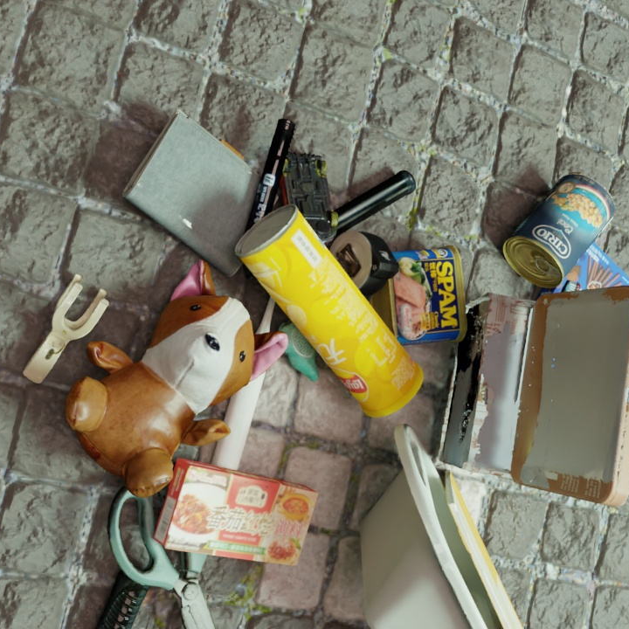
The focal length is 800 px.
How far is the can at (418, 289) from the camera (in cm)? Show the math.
Edge pixels: (417, 250), (417, 343)
Physical size ≈ 9.7 cm
Apparent size = 343 - 250 = 93 px
Depth = focal length · physical size / apparent size = 800 · 9.7 / 93 = 83.4 cm
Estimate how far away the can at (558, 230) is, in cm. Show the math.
Edge pixels: (599, 184), (521, 276)
Physical size ≈ 13.4 cm
Apparent size = √((599 - 521)² + (276 - 184)²) = 121 px
Depth = focal length · physical size / apparent size = 800 · 13.4 / 121 = 88.6 cm
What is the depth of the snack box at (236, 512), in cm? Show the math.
Edge pixels: (165, 500), (307, 532)
Physical size ≈ 13.5 cm
Apparent size = √((307 - 165)² + (532 - 500)²) = 146 px
Depth = focal length · physical size / apparent size = 800 · 13.5 / 146 = 74.0 cm
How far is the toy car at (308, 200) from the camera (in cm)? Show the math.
Edge pixels: (306, 153), (324, 243)
Physical size ≈ 9.0 cm
Apparent size = √((324 - 306)² + (243 - 153)²) = 92 px
Depth = focal length · physical size / apparent size = 800 · 9.0 / 92 = 78.3 cm
